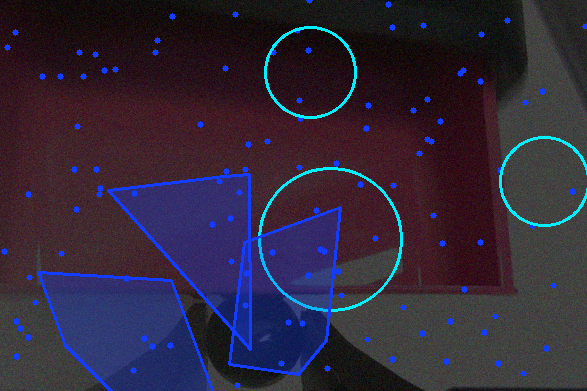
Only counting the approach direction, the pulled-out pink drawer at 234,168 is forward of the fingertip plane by 2 inches.
